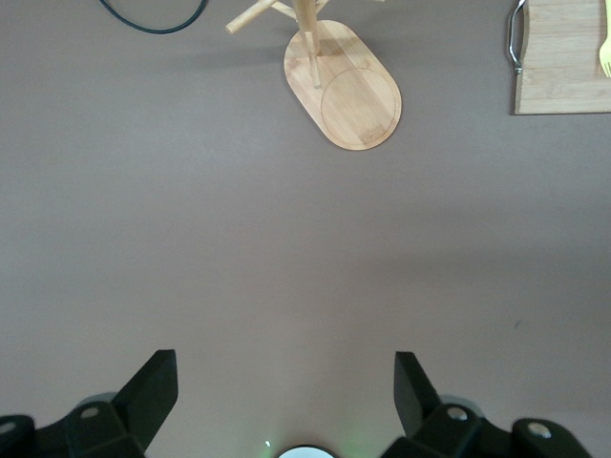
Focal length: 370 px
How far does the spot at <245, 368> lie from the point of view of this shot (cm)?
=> 69.7
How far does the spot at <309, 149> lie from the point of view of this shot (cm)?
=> 62.0
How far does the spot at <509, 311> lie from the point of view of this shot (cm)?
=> 64.9
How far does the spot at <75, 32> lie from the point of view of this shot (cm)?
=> 60.8
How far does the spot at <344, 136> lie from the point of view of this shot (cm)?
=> 60.2
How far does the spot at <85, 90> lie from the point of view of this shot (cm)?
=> 62.3
